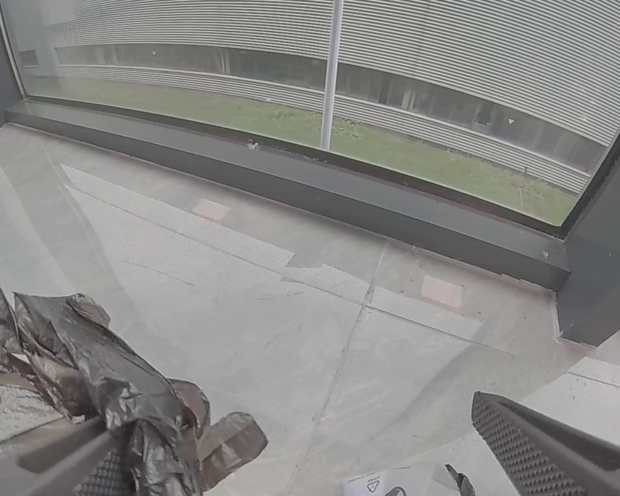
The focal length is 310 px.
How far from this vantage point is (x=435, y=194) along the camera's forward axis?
452 mm

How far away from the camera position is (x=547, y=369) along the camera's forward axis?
1.024 ft

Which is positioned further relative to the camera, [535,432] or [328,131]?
[328,131]

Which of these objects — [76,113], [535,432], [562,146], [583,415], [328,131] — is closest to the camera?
[535,432]

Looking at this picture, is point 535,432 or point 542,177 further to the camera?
point 542,177

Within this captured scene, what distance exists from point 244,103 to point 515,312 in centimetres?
51.4

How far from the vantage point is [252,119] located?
50.1 cm

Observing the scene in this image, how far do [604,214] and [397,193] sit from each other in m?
0.282

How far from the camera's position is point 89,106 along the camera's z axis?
0.620 meters

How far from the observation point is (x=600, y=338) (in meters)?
0.305

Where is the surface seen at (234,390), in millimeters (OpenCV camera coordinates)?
(-75, 141, 294)

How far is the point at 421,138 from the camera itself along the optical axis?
0.414 meters

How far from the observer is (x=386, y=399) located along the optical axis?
0.295 m

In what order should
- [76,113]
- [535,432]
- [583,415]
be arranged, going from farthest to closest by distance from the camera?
[76,113], [583,415], [535,432]

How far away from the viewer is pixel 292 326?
34.5 centimetres

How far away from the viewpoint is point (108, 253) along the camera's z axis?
15.29 inches

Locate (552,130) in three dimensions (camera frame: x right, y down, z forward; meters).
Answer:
(0.311, -0.150, 0.326)

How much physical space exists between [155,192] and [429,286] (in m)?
0.439

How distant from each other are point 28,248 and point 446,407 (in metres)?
0.595

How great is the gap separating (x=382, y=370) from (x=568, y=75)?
407 mm

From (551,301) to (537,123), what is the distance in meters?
0.247

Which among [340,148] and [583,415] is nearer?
[583,415]

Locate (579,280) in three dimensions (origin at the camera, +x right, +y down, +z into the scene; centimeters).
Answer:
(34.7, 4.4, 32.9)
